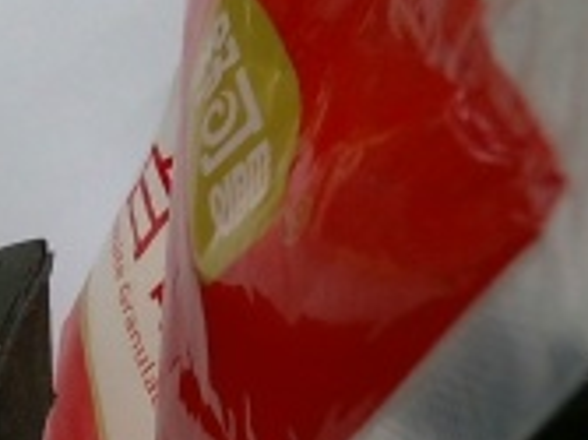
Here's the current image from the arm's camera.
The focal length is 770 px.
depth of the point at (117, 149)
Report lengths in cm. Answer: 31 centimetres.
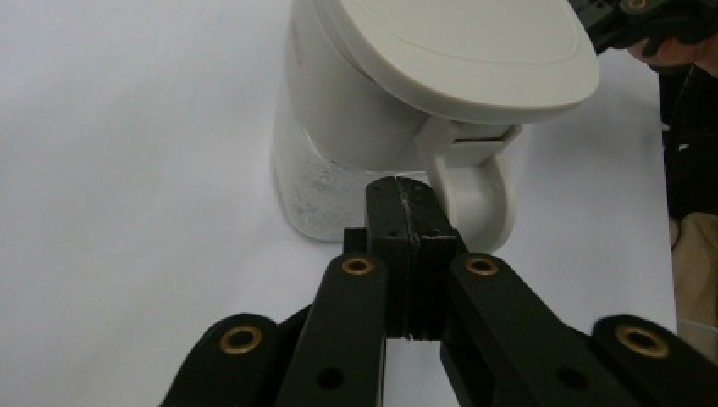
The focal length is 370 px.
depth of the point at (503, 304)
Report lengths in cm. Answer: 6 centimetres.
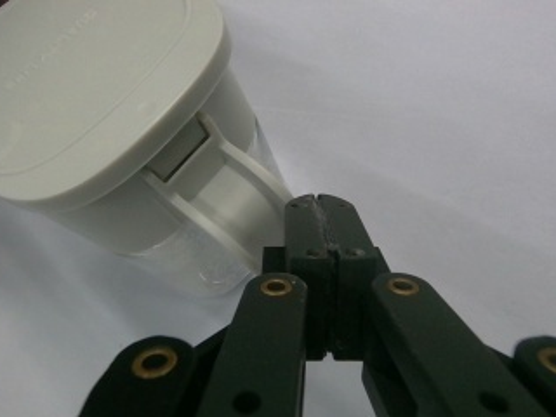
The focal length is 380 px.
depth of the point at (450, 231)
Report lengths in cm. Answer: 17 centimetres.
